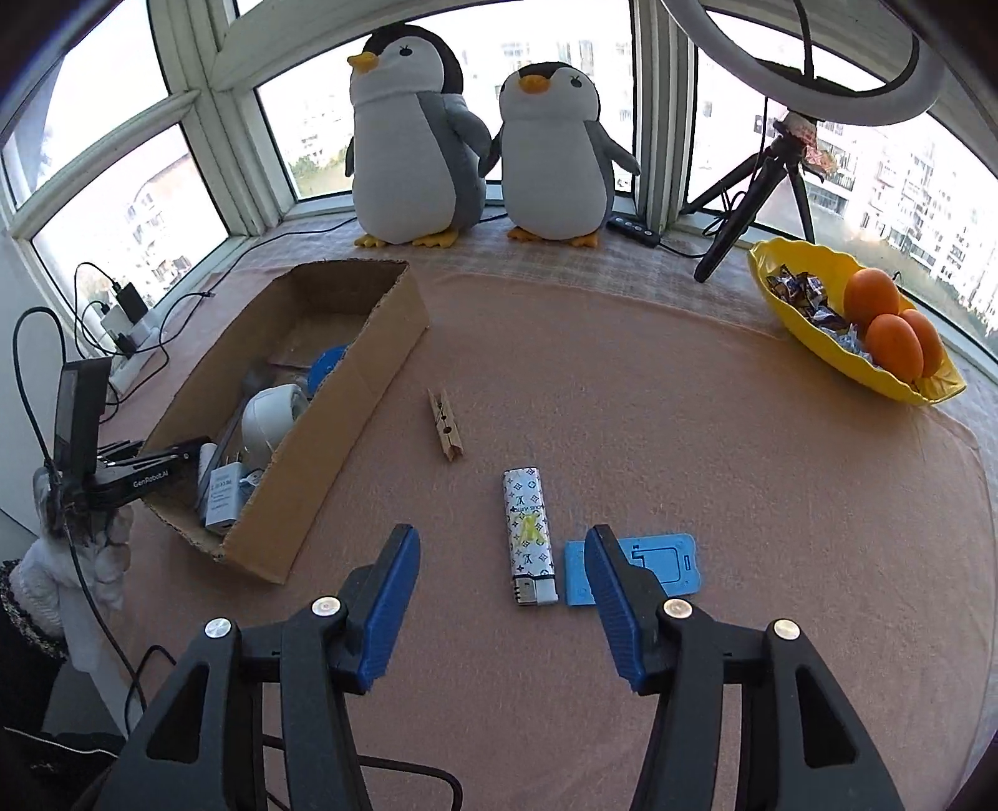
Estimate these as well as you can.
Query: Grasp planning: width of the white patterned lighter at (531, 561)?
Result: The breadth of the white patterned lighter at (531, 561) is about 2.2 cm.
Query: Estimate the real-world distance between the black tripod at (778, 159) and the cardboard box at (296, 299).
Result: From the black tripod at (778, 159) to the cardboard box at (296, 299) it is 50.9 cm.
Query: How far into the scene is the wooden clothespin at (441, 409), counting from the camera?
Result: The distance between the camera and the wooden clothespin at (441, 409) comes out to 26.2 cm.
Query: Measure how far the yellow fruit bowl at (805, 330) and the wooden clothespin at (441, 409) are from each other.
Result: The wooden clothespin at (441, 409) lies at a distance from the yellow fruit bowl at (805, 330) of about 29.6 cm.
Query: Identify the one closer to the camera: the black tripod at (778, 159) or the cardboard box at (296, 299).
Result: In this photo, of the black tripod at (778, 159) and the cardboard box at (296, 299), the one closer to the camera is the black tripod.
